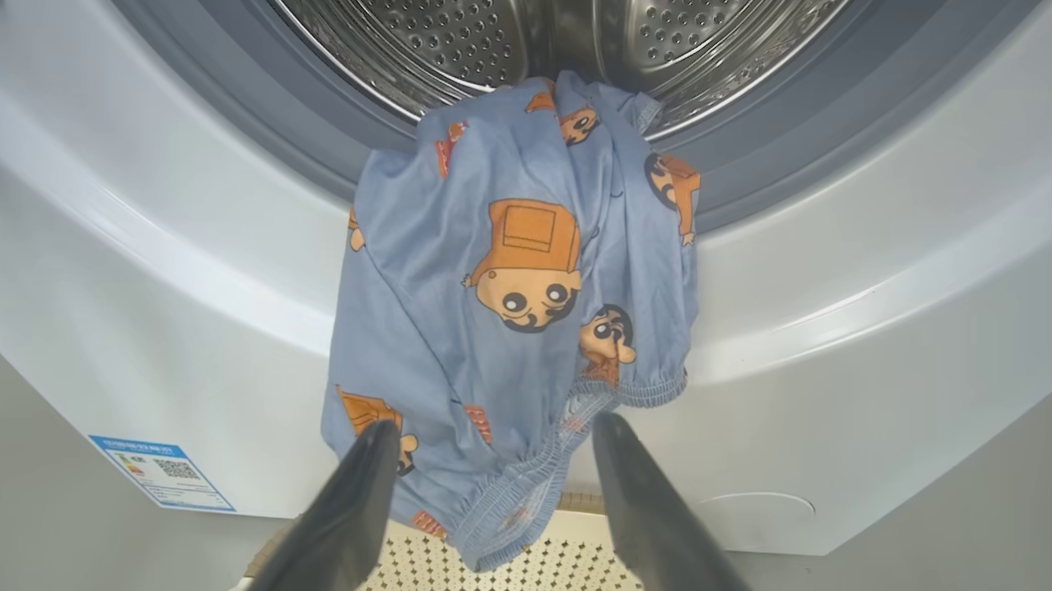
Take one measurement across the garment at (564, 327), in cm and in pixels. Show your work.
Actual span ~ 13.8 cm
Edge pixels: (339, 296), (688, 344)
Span in pixels = sqrt((688 - 339)**2 + (344 - 296)**2) = 352 px
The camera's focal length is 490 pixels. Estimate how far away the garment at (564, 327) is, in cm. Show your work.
Distance from the camera = focal length * actual span / span in pixels = 490 * 13.8 / 352 = 19.2 cm
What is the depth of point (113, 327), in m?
0.24
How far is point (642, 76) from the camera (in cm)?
45.1
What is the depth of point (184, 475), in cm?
34.5
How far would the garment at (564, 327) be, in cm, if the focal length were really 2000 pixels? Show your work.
Distance from the camera = focal length * actual span / span in pixels = 2000 * 13.8 / 352 = 78.4 cm
